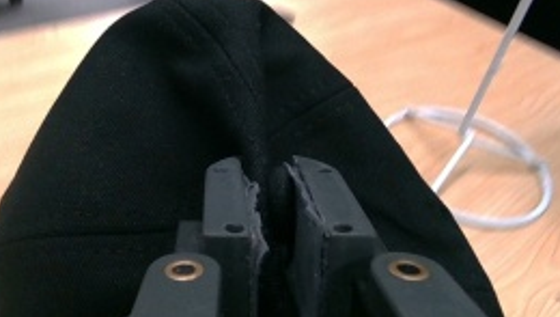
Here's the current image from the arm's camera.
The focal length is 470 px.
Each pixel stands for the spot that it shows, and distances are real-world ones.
Prompt: Point [143, 121] to point [1, 307], how far?
Response: 73 mm

Prompt: Where along the depth axis is point [121, 182], counting from the camera?
Response: Close to 145 mm.

Prompt: Tell me the distance from the viewpoint to point [341, 229].
Response: It's 91 mm away.

Prompt: Do you think point [240, 65] or point [1, 307] is closer to the camera?
Response: Point [1, 307] sits closer.

Prompt: Which of the two, point [462, 214] or point [272, 29], is further from the camera?
Response: Point [462, 214] is the farther one.

Prompt: Distance from point [272, 29] to point [121, 182]?
Response: About 85 mm apart.

Prompt: Can you estimate how far point [462, 214] is from point [240, 65]?
Response: My estimate is 247 mm.

